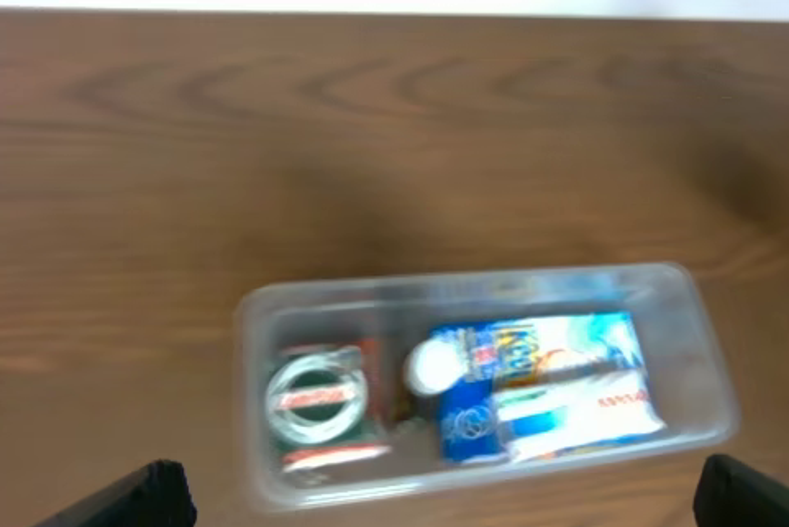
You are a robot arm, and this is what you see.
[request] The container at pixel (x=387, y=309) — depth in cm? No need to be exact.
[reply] Depth: 40 centimeters.
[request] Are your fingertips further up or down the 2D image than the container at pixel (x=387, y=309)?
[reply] The fingertips are further down in the 2D image.
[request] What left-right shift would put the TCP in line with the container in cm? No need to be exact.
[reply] Something like 3 centimeters left.
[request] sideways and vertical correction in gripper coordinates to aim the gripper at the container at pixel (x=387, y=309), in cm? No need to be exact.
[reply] Shift 3 centimeters left and 11 centimeters down.
